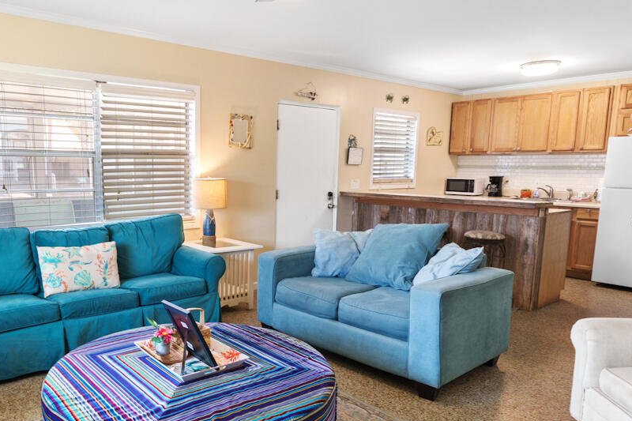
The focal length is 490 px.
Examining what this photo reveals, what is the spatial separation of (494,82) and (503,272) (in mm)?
4140

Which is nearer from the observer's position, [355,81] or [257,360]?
[257,360]

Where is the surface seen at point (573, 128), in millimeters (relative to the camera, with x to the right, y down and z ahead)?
(2950, -940, 6362)

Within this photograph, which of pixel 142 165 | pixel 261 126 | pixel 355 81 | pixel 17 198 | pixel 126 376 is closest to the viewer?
pixel 126 376

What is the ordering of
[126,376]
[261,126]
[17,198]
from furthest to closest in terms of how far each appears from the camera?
1. [261,126]
2. [17,198]
3. [126,376]

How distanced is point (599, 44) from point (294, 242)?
3.33 meters

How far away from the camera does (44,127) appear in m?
3.43

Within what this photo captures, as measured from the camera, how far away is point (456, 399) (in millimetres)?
2841

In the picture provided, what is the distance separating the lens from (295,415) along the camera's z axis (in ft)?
5.61

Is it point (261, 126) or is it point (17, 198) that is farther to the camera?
point (261, 126)

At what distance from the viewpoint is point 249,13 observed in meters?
3.63

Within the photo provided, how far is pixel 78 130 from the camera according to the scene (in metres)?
3.60

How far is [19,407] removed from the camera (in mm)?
2376

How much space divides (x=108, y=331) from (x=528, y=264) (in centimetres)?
365

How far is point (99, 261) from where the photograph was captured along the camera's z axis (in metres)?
3.19

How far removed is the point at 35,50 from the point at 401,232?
297cm

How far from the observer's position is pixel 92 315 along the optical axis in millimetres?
2950

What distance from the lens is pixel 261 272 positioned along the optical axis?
360 cm

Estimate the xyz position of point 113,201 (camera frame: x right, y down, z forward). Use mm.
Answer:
(-1733, -67, 3858)

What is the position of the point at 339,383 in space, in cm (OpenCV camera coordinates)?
(10, 106, 294)

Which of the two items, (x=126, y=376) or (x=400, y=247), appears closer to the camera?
(x=126, y=376)

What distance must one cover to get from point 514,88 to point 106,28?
521 centimetres

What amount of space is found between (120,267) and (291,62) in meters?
2.81
